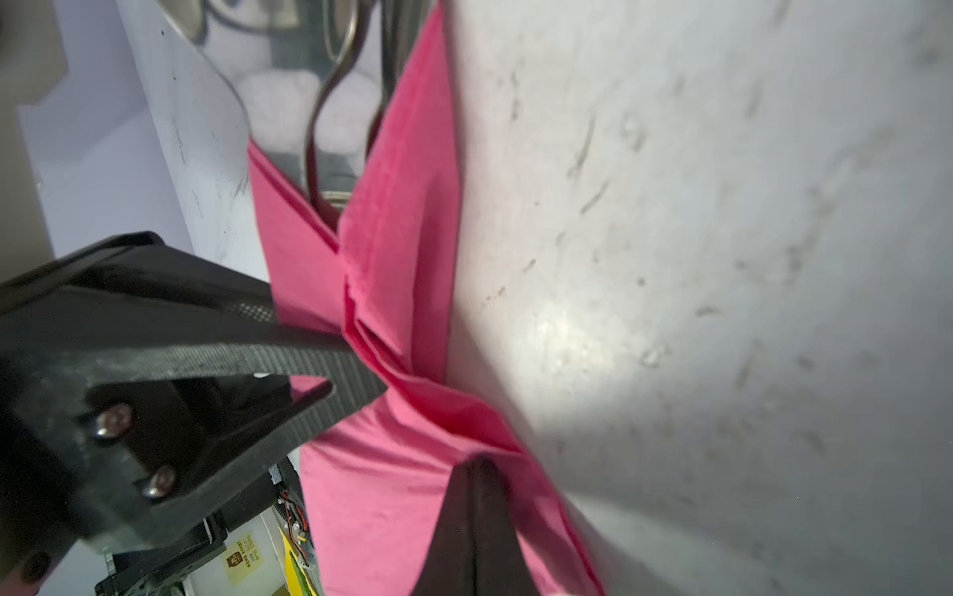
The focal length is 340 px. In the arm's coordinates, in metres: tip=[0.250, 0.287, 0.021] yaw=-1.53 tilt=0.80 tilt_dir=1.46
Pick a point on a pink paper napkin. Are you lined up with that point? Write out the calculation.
Pink paper napkin: at (375, 514)
Spot straight below the gripper: (482, 466)
Error right in the image ≈ -0.027 m
Error up in the image ≈ -0.024 m
Image right, in the arm's axes = (cos(yaw), sin(yaw)) = (cos(-1.53), sin(-1.53)) = (0.041, -0.999)
Image up, in the arm's axes = (-sin(yaw), cos(yaw)) = (0.999, 0.041)
Move = error right * image right + error up * image up = -0.027 * (0.041, -0.999) + (-0.024) * (0.999, 0.041) = (-0.025, 0.026) m
New position = tip + move = (0.250, 0.287) + (-0.025, 0.026) = (0.225, 0.313) m
Distance to move = sqrt((-0.025)^2 + 0.026^2) = 0.036 m
Lined up (within 0.02 m)? 0.036 >= 0.02, so no
